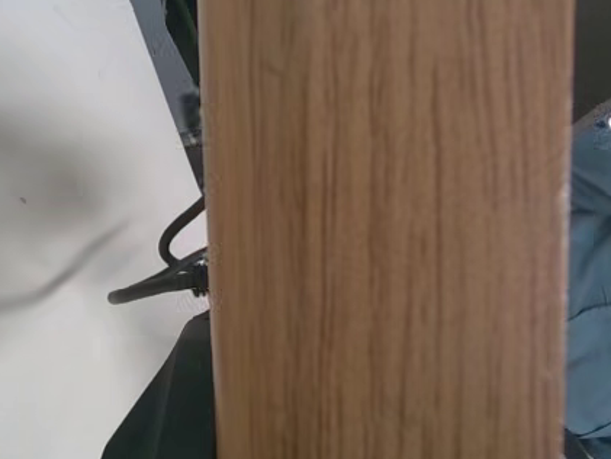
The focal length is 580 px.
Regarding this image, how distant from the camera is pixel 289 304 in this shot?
0.175 ft

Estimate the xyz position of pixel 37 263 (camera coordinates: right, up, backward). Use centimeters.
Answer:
(-12.3, -1.6, -25.3)

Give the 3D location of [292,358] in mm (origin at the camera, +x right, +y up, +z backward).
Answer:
(-1, -12, -53)

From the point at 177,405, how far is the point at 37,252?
21.9 cm

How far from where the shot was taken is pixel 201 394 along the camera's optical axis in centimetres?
6.8

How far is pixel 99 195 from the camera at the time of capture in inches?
12.87

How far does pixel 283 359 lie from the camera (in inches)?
2.10

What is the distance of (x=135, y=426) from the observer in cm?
6.6

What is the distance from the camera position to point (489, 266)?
0.05 m

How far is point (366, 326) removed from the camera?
0.05m

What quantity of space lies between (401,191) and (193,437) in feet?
0.12

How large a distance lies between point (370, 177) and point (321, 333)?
1.5 cm

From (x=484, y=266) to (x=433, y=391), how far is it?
1.3 centimetres

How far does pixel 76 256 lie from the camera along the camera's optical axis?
0.28 meters

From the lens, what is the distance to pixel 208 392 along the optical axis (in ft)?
0.22

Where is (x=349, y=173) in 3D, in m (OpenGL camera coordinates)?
(0.004, 0.005, -0.053)

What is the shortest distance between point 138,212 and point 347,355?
32.8 centimetres
